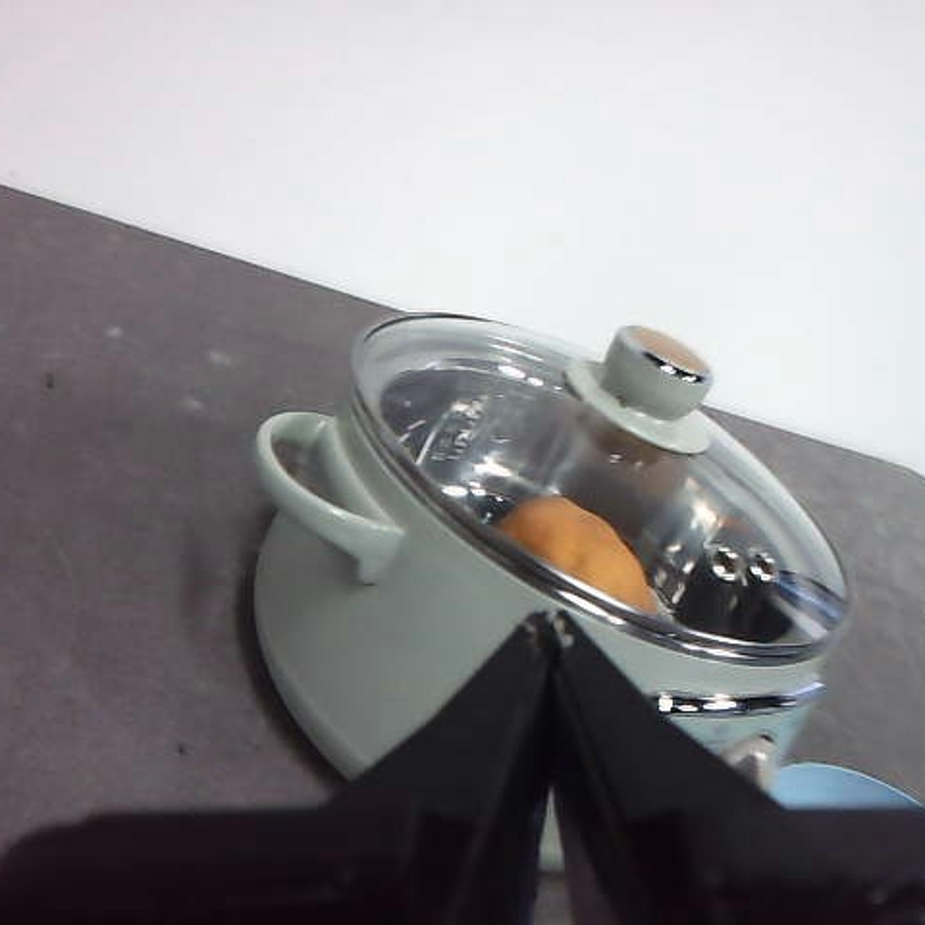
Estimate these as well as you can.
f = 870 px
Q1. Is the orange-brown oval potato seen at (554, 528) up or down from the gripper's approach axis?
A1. down

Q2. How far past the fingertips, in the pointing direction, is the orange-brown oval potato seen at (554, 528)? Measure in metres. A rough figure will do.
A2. 0.24 metres

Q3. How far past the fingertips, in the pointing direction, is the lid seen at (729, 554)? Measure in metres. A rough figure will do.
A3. 0.29 metres

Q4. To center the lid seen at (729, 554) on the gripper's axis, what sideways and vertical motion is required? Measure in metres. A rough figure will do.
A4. 0.09 metres to the right / 0.13 metres down

